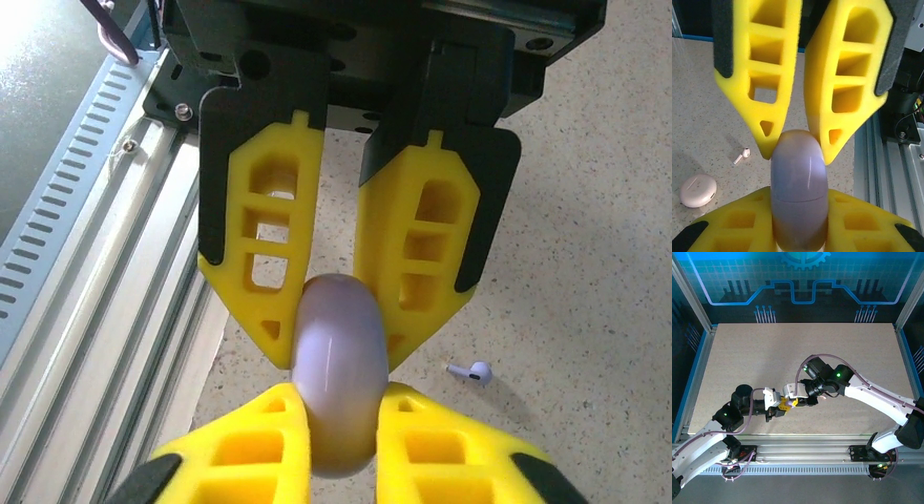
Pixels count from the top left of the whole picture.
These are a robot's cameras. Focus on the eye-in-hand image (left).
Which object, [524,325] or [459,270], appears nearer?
[459,270]

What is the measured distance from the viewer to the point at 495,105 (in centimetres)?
8.8

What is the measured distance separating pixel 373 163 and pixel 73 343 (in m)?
0.27

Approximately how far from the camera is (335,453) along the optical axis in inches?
3.28

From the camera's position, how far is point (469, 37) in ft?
0.28

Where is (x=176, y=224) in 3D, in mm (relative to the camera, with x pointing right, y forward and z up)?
(-124, 313, 25)

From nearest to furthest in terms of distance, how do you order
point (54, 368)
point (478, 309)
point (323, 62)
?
point (323, 62) < point (54, 368) < point (478, 309)

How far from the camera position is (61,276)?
0.29m

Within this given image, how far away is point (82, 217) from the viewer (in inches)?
11.99

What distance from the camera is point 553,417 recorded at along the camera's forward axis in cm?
30.7

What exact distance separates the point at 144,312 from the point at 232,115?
9.84 inches

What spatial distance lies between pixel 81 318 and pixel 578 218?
405 millimetres

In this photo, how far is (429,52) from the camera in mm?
85

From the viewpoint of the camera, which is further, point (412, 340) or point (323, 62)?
point (412, 340)

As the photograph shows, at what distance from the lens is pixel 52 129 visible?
1.063ft

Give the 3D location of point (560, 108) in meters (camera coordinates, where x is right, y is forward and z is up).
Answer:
(0.214, 0.389, 0.141)

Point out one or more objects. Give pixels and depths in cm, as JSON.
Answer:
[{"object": "stemmed lilac bud", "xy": [471, 371], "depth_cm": 29.7}]

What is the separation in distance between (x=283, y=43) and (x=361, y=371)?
0.07 metres
